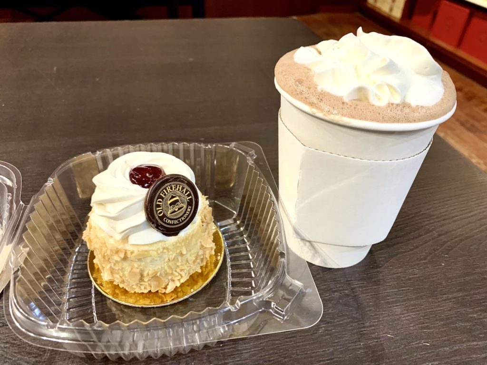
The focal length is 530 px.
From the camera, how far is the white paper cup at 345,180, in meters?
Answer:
Roughly 0.269 m from the viewpoint.
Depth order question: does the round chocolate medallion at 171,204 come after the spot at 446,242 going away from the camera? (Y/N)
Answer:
N
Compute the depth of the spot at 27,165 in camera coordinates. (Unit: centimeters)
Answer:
Roughly 36.7 cm.
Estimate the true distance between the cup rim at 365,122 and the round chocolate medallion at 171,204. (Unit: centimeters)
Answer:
Somewhere around 10.8 cm.
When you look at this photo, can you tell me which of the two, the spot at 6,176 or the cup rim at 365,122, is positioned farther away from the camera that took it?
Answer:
The spot at 6,176 is deeper.
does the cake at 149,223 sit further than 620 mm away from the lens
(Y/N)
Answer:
N
